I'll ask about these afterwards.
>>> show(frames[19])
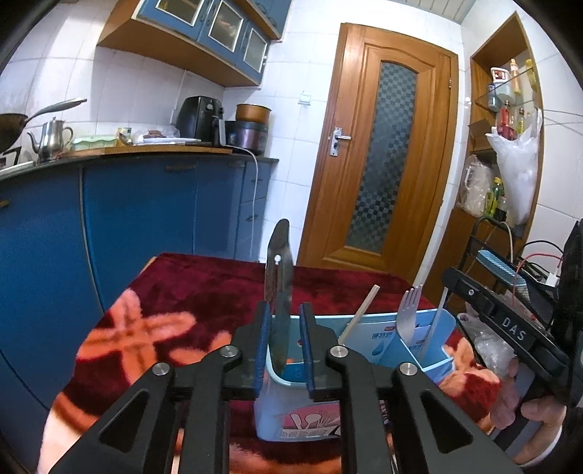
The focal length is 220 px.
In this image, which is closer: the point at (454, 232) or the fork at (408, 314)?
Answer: The fork at (408, 314)
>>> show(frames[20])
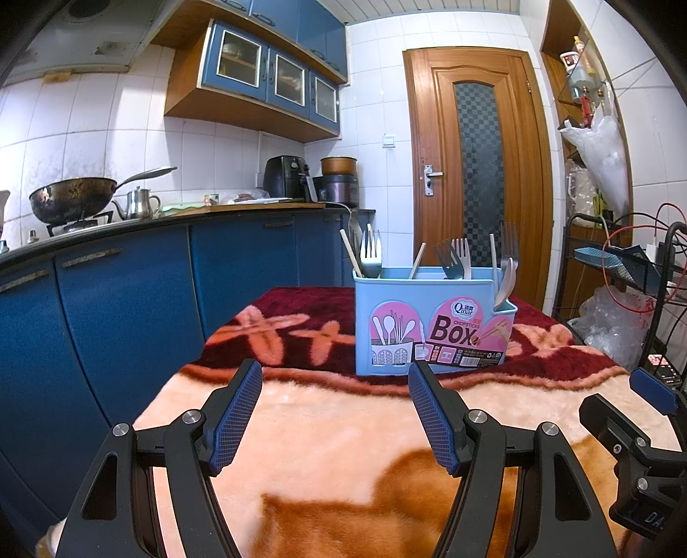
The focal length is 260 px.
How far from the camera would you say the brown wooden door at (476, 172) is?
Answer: Around 48.5 inches
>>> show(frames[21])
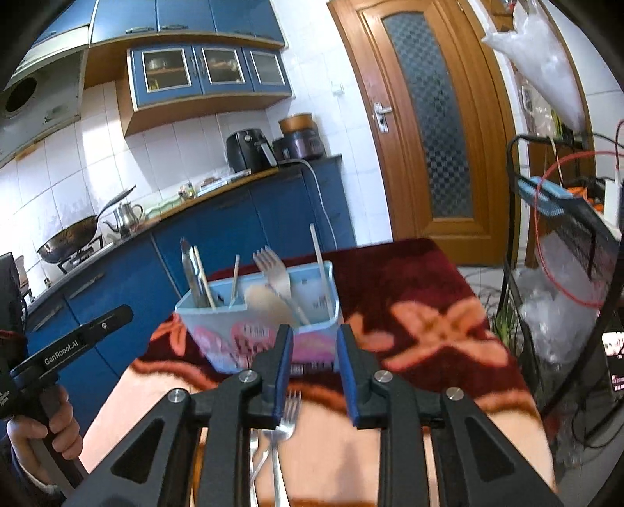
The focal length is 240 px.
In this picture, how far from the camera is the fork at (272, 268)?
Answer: Around 10.5 inches
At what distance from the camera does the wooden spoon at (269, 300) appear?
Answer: Around 7.6 inches
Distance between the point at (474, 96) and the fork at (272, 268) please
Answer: Around 53.7 inches
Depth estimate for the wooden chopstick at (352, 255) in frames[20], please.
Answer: Around 11.4 inches
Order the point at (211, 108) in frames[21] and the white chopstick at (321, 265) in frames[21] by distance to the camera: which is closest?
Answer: The white chopstick at (321, 265) in frames[21]
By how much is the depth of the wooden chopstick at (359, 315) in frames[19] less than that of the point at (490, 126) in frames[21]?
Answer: 25.8 inches
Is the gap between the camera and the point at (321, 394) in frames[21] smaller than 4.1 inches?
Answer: Nope
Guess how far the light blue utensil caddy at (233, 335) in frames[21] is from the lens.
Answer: Around 9.6 inches
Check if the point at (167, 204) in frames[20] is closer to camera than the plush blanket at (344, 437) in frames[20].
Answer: Nope
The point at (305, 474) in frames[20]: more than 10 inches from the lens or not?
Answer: Nope
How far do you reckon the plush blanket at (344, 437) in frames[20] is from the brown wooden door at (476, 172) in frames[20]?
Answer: Around 60.0 inches
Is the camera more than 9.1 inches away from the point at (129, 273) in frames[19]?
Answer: Yep
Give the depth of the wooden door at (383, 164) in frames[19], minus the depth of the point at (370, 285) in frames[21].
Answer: 32.7 inches
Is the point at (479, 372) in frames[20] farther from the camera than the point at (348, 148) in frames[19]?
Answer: Nope
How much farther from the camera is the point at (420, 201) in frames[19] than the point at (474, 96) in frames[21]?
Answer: 17.9 inches
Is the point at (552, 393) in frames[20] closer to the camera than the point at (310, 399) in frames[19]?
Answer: Nope
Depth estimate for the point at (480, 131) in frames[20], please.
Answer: Around 45.0 inches
